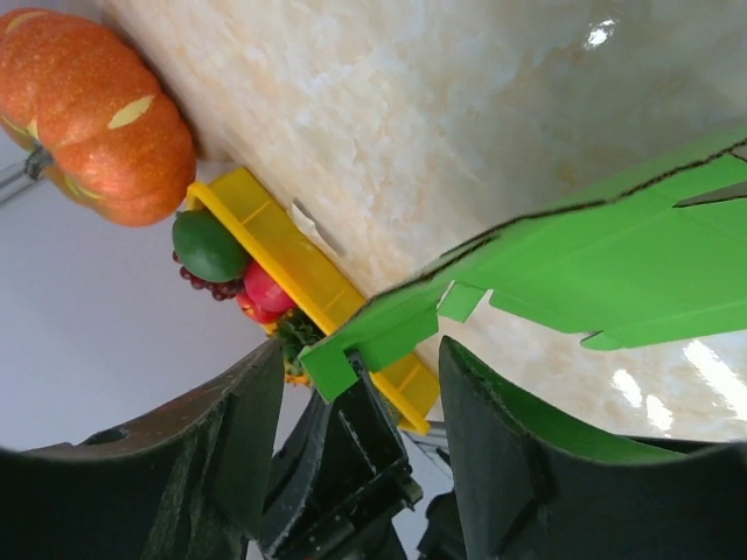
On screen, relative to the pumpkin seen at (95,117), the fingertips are lower.
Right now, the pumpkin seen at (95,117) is 15.8 in from the gripper tips.
